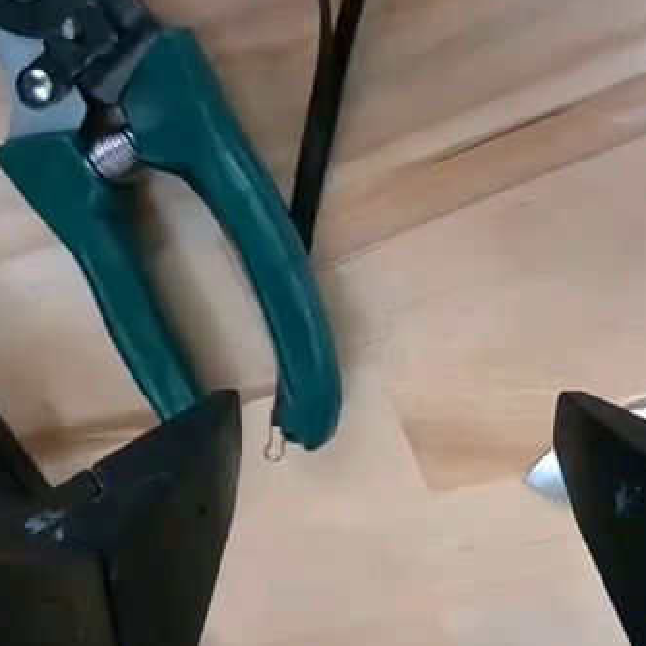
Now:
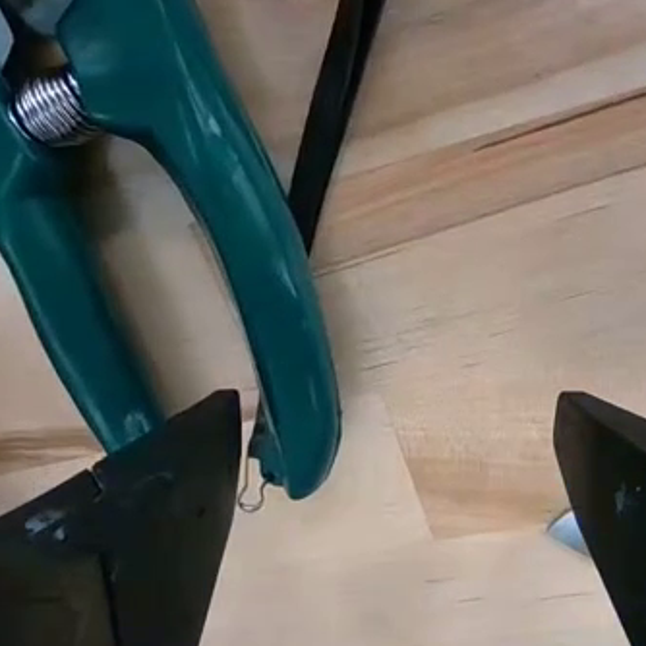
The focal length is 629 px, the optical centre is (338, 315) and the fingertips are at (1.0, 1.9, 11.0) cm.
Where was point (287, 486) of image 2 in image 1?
[303, 444]
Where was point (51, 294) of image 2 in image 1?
[118, 299]
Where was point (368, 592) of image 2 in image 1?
[377, 545]
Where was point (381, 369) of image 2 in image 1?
[376, 344]
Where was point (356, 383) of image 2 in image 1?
[357, 358]
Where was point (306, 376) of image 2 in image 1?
[313, 356]
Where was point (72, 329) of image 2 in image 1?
[133, 326]
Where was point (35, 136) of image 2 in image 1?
[104, 176]
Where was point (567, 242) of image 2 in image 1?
[509, 231]
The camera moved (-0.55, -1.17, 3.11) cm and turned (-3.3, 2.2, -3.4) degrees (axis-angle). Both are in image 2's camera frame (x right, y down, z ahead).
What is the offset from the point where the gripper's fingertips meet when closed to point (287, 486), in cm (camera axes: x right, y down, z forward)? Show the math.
Same point in image 1: (303, 444)
Lens distortion: small
Corrected for the turn = (303, 444) rotated by (3.3, -2.2, 3.4) degrees = (273, 404)
Shift in y = 404 − 486 = -82 px
Pixels from centre = 404 − 315 = 89 px
Depth = (focal length × move down − pixels from centre × move ahead) ÷ shift = (629 × (-1.17) − 89 × 3.11) ÷ (-82) = (-735.93 − 276.79) ÷ (-82) = -1012.72 ÷ (-82) = 12.4 cm
Right of the camera = (x − centre x) × depth ÷ focal length = (287 − 338) × 12.4 ÷ 629 = -1.0 cm
Down from the camera = (y − centre y) × depth ÷ focal length = (486 − 315) × 12.4 ÷ 629 = 3.4 cm
Offset = (right, down, depth) − fingertips = (-1.0, 3.4, 12.4) − (1.0, 1.9, 11.0) = (-2.0, 1.5, 1.4) cm
If I closed now, would that point be between the fingertips? no
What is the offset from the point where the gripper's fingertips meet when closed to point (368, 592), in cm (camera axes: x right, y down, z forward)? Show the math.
Same point in image 1: (377, 545)
Lens distortion: small
Corrected for the turn = (377, 545) rotated by (3.3, -2.2, 3.4) degrees = (340, 506)
Shift in y = 506 − 592 = -86 px
Pixels from centre = 506 − 315 = 191 px
Depth = (focal length × move down − pixels from centre × move ahead) ÷ shift = (629 × (-1.17) − 191 × 3.11) ÷ (-86) = (-735.93 − 594.01) ÷ (-86) = -1329.94 ÷ (-86) = 15.5 cm
Right of the camera = (x − centre x) × depth ÷ focal length = (368 − 338) × 15.5 ÷ 629 = 0.7 cm
Down from the camera = (y − centre y) × depth ÷ focal length = (592 − 315) × 15.5 ÷ 629 = 6.8 cm
Offset = (right, down, depth) − fingertips = (0.7, 6.8, 15.5) − (1.0, 1.9, 11.0) = (-0.3, 4.9, 4.5) cm
If I closed now, would that point be between the fingertips? no
